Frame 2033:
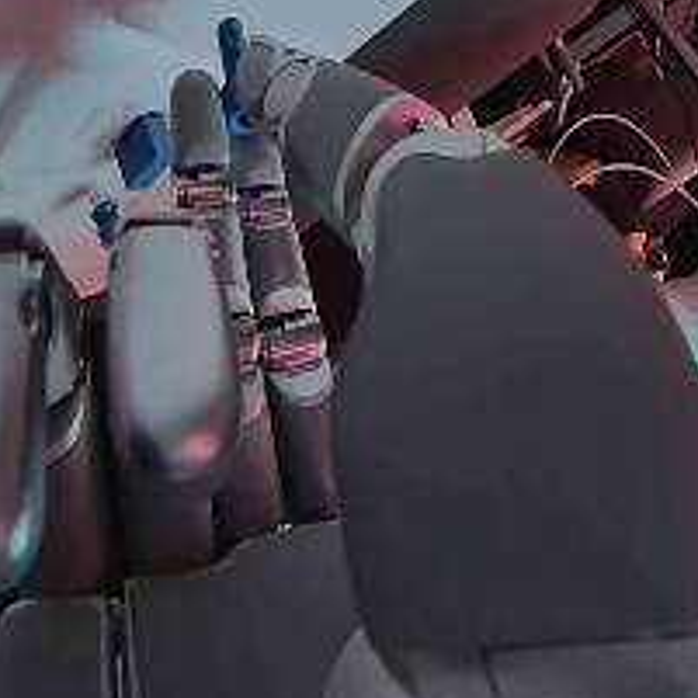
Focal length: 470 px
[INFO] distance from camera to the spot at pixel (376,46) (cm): 25.8
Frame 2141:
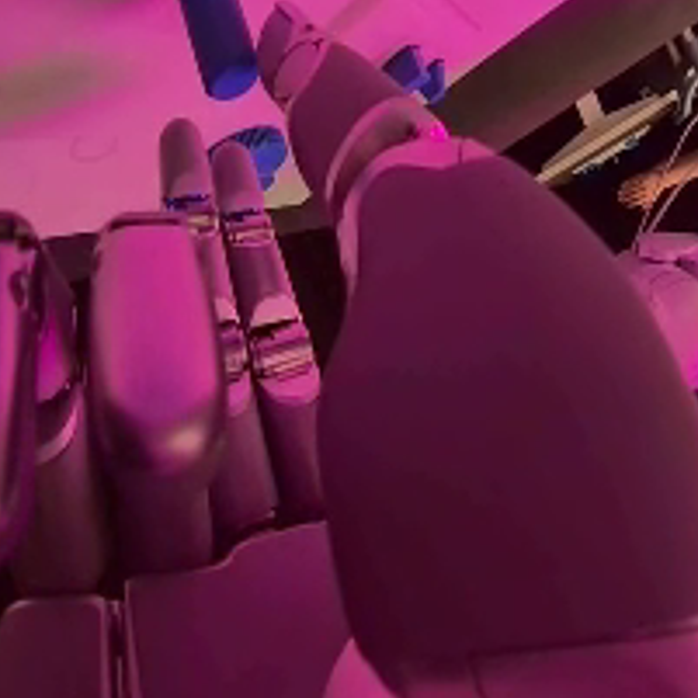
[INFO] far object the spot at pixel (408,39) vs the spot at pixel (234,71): spot at pixel (408,39)
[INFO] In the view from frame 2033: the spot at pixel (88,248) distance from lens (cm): 25.0
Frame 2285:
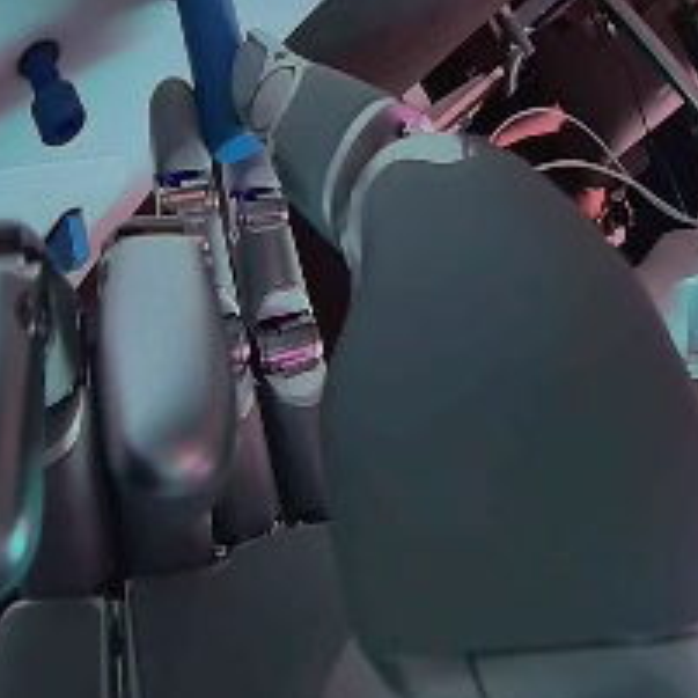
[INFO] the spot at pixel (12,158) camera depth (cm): 12.7
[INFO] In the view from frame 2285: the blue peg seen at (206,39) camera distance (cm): 11.4
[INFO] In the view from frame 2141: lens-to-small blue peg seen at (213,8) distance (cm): 10.5
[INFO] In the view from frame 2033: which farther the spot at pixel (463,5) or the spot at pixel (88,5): spot at pixel (463,5)
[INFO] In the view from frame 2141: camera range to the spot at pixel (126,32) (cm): 13.8
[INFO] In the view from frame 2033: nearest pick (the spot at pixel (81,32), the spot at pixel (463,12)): spot at pixel (81,32)
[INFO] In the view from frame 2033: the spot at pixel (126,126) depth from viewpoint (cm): 17.2
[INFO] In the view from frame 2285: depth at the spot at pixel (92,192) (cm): 19.2
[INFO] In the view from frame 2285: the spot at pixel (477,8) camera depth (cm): 44.0
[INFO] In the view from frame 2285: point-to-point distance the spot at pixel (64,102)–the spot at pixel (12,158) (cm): 5.0
